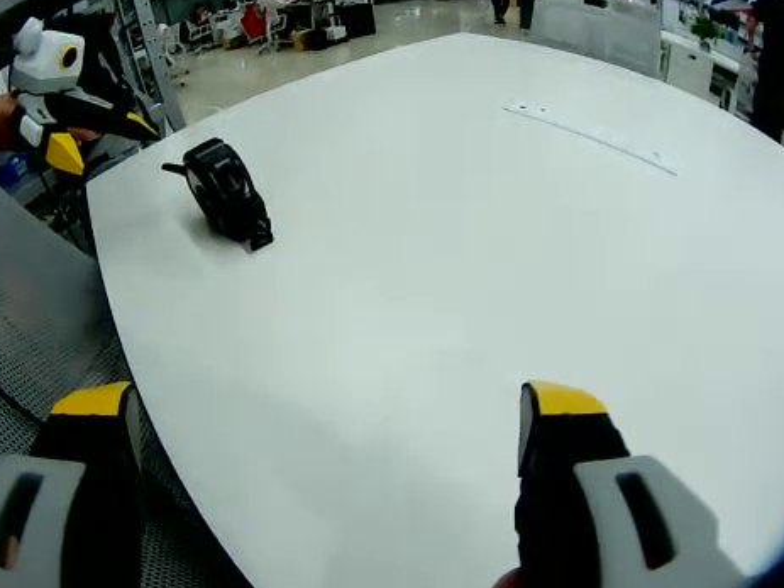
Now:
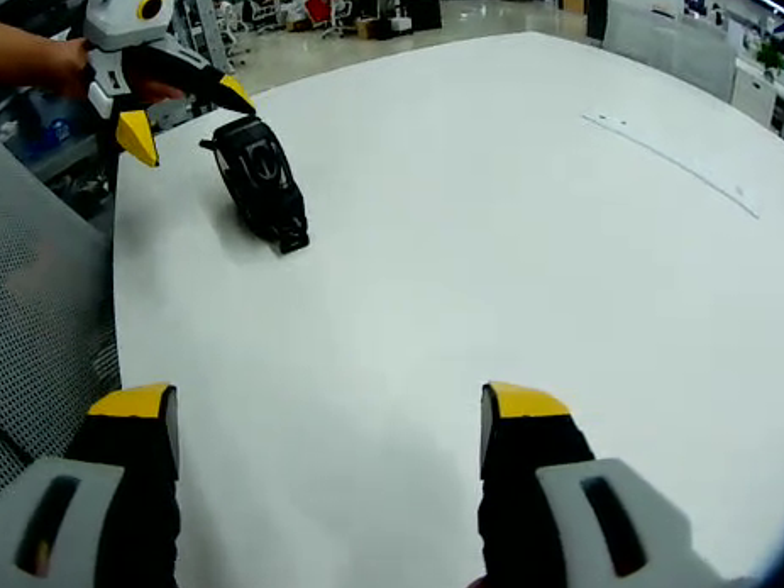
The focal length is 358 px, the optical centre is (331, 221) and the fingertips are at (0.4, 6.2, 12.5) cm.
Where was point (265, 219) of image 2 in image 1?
[236, 224]
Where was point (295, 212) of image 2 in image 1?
[259, 216]
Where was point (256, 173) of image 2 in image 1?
[225, 187]
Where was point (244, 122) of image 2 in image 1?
[210, 145]
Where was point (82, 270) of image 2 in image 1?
[74, 286]
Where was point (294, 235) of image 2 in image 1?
[261, 234]
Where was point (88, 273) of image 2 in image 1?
[81, 289]
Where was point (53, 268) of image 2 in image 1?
[53, 284]
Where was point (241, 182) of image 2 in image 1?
[212, 195]
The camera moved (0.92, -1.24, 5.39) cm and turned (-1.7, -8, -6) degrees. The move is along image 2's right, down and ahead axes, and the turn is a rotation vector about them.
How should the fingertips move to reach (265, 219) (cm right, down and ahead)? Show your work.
In image 1: (236, 224)
Lens distortion: too large to triangulate
Depth by eye ≈ 26.8 cm
Right of the camera ≈ -5.1 cm
Down from the camera ≈ -0.1 cm
From the fingertips = (right, down, depth) - fingertips = (-5.1, -0.1, 26.8) - (0.4, 6.2, 12.5) = (-5.5, -6.3, 14.3) cm
Is that point where the fingertips would close? no
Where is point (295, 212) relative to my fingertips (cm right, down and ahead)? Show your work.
In image 1: (259, 216)
Lens distortion: small
Corrected for the turn = (259, 216) rotated by (1.7, 8, 6) degrees = (311, 201)
Disparity in x = 311 - 295 = 16 px
Pixels from centre = 311 - 331 = -20 px
Depth = (focal length × move right - pixels from centre × move ahead) / disparity = (358 × 0.92 - (-20) × 5.39) / 16 = (329.36 - (-107.8)) / 16 = 437.16 / 16 = 27.3 cm
Right of the camera = (x - centre x) × depth / focal length = (295 - 331) × 27.3 / 358 = -2.7 cm
Down from the camera = (y - centre y) × depth / focal length = (212 - 221) × 27.3 / 358 = -0.7 cm
From the fingertips = (right, down, depth) - fingertips = (-2.7, -0.7, 27.3) - (0.4, 6.2, 12.5) = (-3.1, -6.9, 14.8) cm
Is that point where the fingertips would close? no
